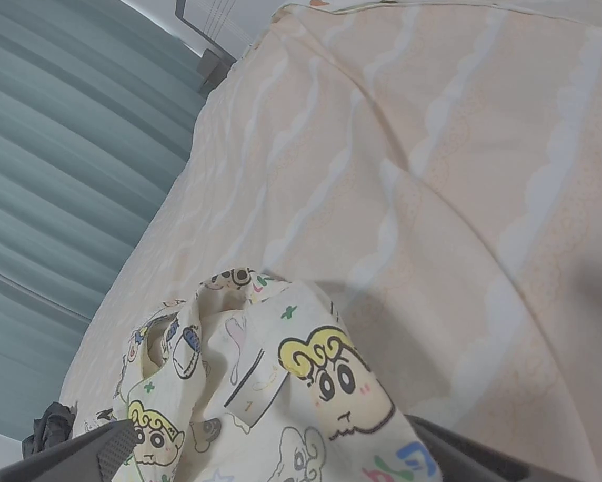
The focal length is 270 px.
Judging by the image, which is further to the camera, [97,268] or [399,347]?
[97,268]

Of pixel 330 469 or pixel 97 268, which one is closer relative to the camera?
pixel 330 469

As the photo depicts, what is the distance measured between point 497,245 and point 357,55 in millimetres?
217

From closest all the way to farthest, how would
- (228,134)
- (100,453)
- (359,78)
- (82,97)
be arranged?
(100,453) < (359,78) < (228,134) < (82,97)

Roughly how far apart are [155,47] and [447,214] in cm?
175.5

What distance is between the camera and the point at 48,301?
3.940ft

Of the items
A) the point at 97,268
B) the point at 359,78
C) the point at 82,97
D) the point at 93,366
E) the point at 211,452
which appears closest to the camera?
the point at 211,452

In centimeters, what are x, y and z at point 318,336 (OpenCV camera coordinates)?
(0.7, 3.4, 9.3)

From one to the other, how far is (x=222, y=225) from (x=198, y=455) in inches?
9.63

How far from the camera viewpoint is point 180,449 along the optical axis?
0.130 metres

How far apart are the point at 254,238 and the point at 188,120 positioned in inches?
58.87

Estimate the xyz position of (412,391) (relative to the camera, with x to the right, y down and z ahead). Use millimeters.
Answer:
(47, 58, 97)

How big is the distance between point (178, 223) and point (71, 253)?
1.274 m

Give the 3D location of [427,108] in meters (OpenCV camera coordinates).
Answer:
(0.081, -0.085, 0.163)

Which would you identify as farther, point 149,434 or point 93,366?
point 93,366

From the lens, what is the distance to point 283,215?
223 mm

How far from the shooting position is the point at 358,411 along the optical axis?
7.2 centimetres

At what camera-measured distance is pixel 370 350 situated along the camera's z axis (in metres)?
0.122

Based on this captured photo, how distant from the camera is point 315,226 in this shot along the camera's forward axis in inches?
7.67

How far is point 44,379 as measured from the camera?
4.030ft

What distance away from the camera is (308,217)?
0.204 meters

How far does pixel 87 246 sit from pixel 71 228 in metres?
0.143

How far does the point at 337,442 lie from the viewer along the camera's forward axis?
0.074 m
